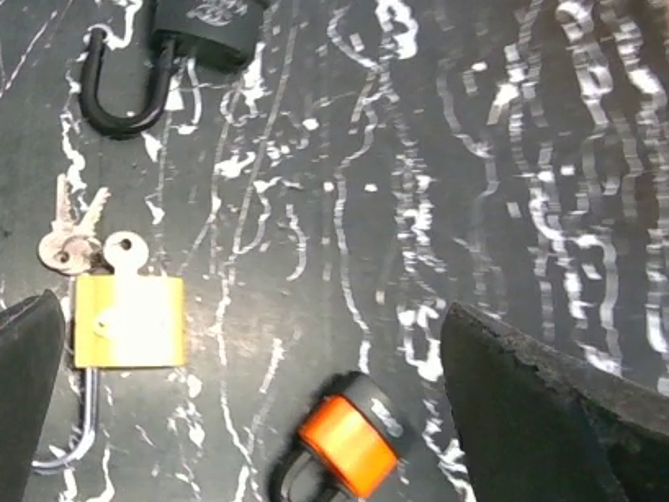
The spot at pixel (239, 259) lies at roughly 12.5 in from the camera.
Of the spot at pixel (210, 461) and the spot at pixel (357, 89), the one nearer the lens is the spot at pixel (210, 461).
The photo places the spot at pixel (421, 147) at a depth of 15.2 in.
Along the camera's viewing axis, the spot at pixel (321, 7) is 14.7 in out.
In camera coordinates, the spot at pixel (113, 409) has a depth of 10.8 in.
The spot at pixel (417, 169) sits 15.1 in from the camera.
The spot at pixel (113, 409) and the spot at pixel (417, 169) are 8.5 in apart.
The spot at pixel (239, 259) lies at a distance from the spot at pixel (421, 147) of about 5.4 in.
